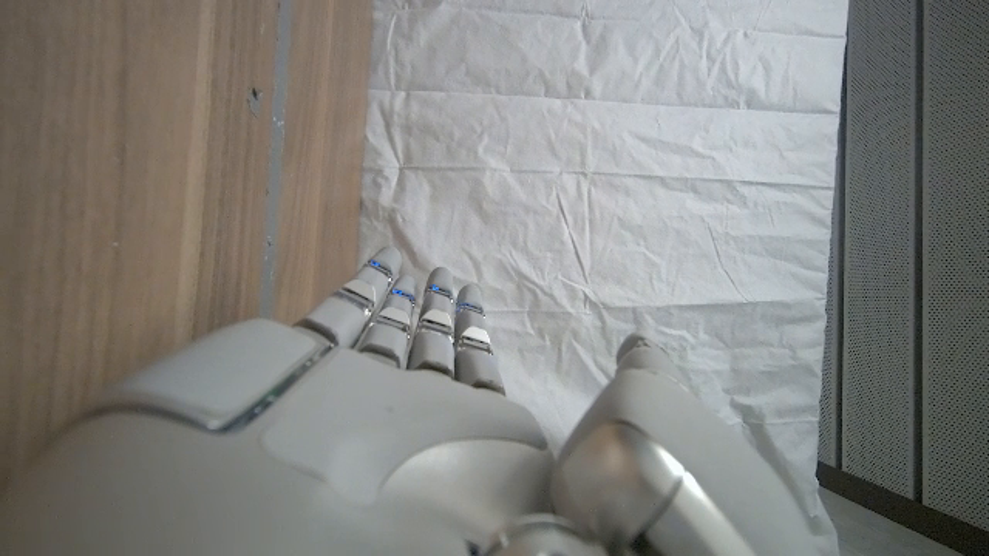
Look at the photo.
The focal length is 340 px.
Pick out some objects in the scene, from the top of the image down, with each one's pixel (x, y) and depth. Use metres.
- wooden panel: [329, 47], 0.346 m
- white wrinkled cloth: [603, 170], 0.556 m
- gray perforated panel: [878, 322], 1.099 m

